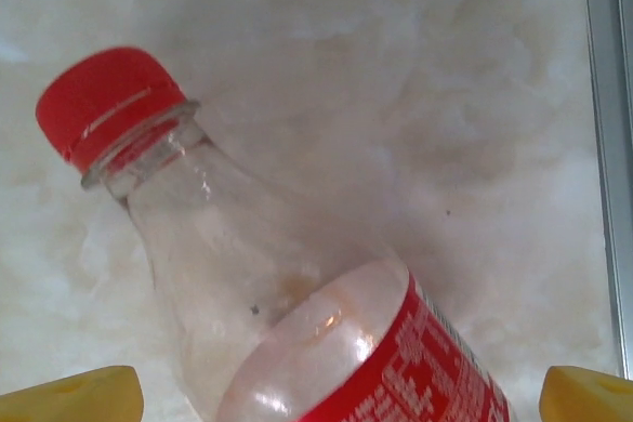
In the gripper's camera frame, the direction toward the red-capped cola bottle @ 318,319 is up.
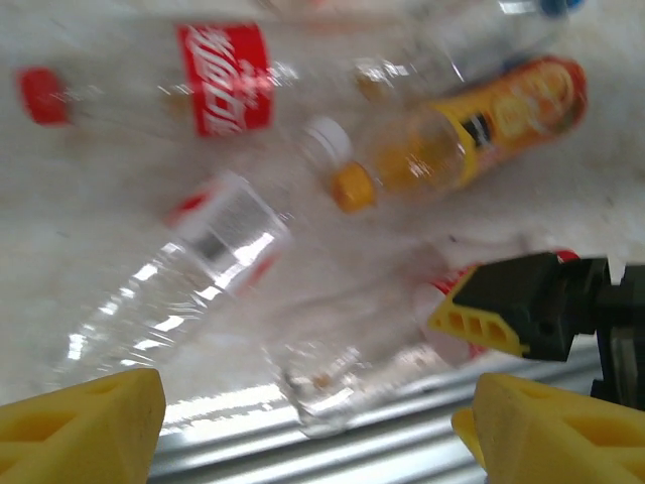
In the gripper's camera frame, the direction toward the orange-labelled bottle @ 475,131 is up.
